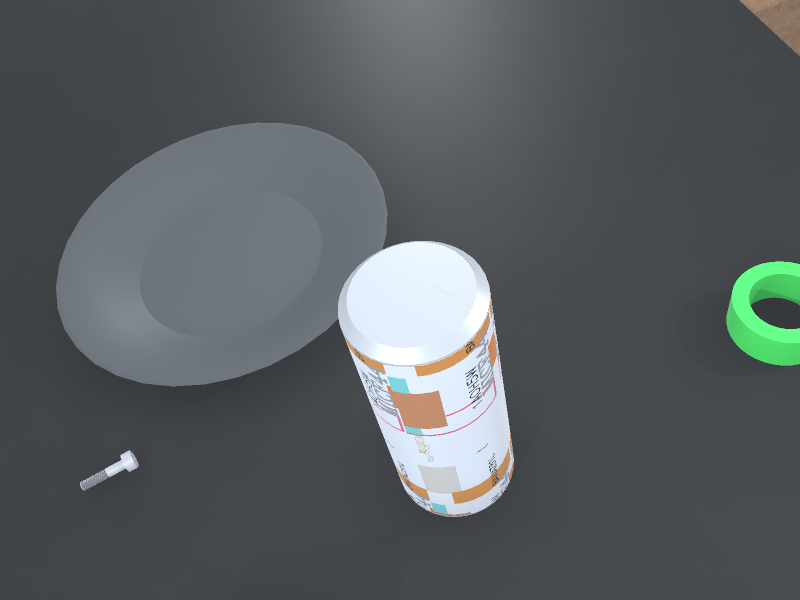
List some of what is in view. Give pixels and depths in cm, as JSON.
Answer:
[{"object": "plate", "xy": [219, 253], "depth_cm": 49.5}, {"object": "can", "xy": [432, 372], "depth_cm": 27.9}]

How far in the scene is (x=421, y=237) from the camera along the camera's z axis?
481 mm

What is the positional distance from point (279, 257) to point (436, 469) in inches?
7.62

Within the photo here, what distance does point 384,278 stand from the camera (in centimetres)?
29.3

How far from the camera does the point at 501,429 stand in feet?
1.12

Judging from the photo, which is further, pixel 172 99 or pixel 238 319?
pixel 172 99

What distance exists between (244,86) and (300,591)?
0.36 metres

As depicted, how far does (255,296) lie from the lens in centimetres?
47.0

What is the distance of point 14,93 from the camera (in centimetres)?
63.6

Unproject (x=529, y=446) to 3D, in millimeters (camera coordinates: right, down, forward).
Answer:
(60, 68, 392)

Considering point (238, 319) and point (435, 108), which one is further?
point (435, 108)

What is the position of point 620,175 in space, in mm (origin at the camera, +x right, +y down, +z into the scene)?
(126, -71, 483)

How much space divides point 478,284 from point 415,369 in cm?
3.6

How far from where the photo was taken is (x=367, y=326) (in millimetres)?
282

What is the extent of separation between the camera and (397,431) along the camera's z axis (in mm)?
319

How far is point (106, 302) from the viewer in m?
0.48

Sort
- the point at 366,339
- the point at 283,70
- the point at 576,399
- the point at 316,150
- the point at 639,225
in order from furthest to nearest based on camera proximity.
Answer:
the point at 283,70 → the point at 316,150 → the point at 639,225 → the point at 576,399 → the point at 366,339

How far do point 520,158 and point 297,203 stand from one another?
0.14m
